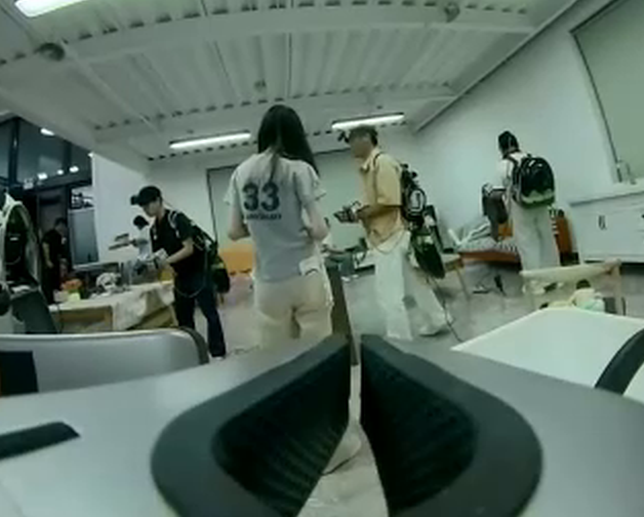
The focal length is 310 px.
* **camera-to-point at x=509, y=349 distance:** 3.0 ft
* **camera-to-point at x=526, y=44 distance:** 9.0 ft
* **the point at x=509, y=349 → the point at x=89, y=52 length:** 11.1 ft
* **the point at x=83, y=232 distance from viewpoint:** 17.9 ft
